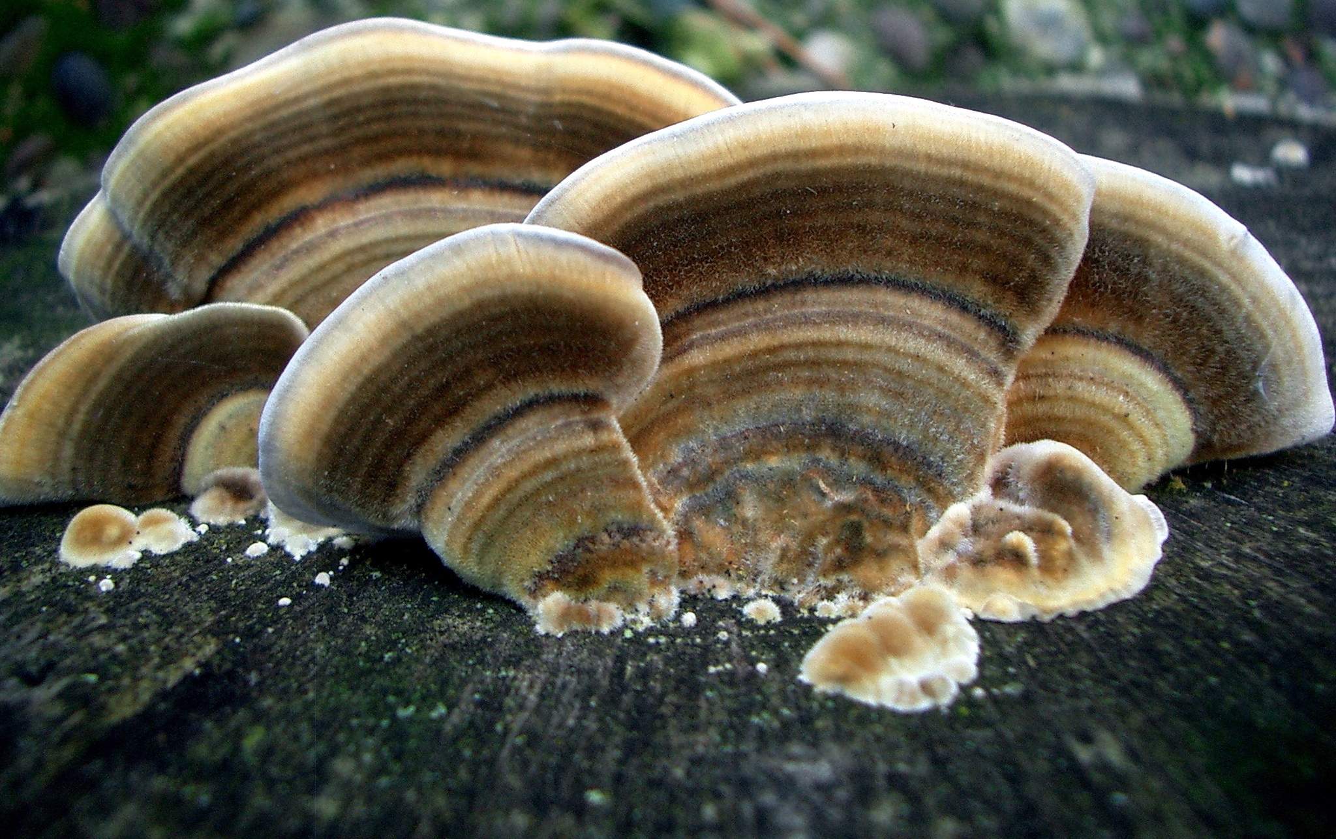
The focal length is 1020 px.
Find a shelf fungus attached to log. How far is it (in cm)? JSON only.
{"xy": [354, 162], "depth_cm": 10.0}
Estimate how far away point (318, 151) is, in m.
0.099
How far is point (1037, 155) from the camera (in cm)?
8.1
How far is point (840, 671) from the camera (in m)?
0.078
